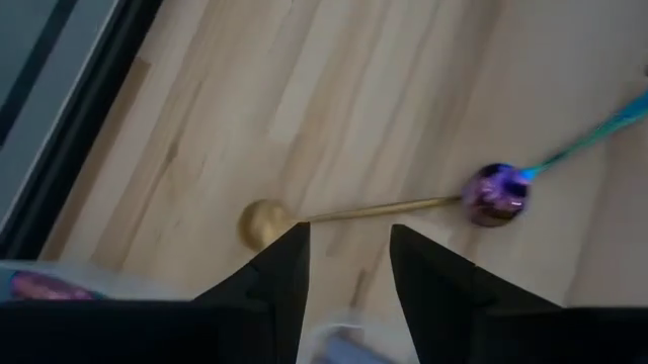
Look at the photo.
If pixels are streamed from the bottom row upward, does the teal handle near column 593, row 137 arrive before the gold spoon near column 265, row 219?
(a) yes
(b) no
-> (b)
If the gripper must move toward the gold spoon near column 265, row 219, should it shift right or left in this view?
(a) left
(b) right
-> (a)
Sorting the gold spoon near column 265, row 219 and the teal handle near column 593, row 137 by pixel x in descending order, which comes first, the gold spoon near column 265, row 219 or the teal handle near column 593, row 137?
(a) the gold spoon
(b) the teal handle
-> (b)
